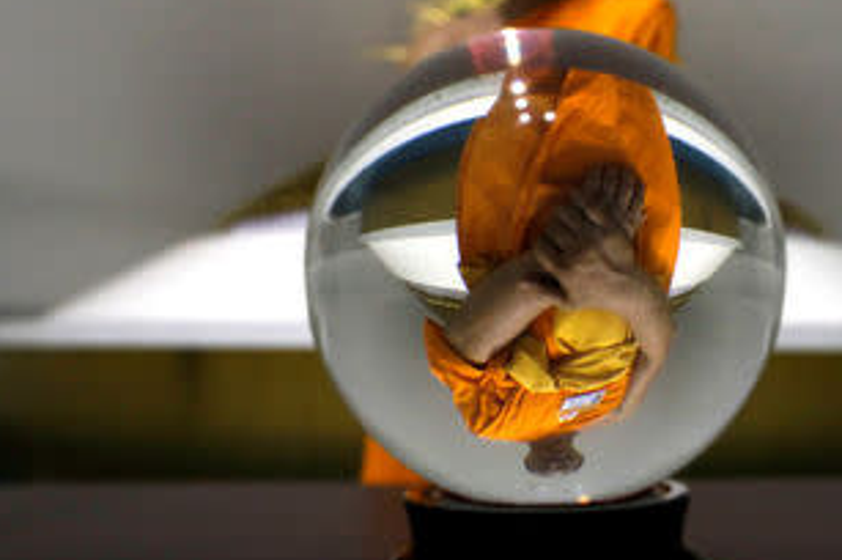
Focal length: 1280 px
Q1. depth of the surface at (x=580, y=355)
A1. It's 39.7 cm away.

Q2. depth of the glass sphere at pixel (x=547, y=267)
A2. It's 38.2 cm away.

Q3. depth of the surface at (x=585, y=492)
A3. It's 42.7 cm away.

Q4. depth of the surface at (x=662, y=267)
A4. It's 39.7 cm away.

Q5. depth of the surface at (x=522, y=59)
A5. It's 40.9 cm away.

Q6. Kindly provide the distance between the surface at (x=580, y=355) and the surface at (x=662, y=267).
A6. My estimate is 3.7 cm.

